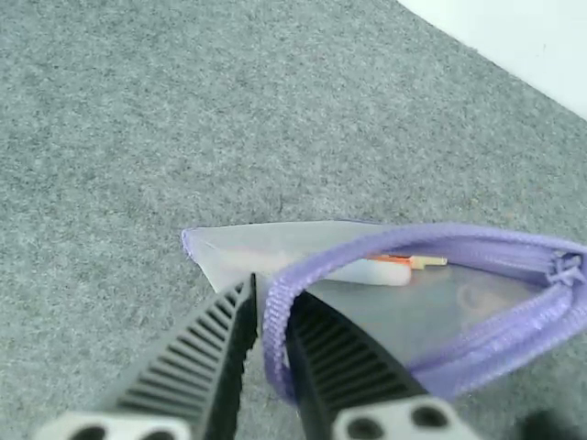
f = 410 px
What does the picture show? A black-fingered gripper is at the purple edge of a translucent pouch with a white cylindrical item and something orange and yellow inside, above a grey felt-like surface.
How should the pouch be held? Gently by its purple edge
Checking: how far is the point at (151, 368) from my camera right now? 0.091m
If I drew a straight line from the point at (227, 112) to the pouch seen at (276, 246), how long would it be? 0.119m
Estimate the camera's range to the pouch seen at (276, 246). 0.310m
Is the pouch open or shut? Open
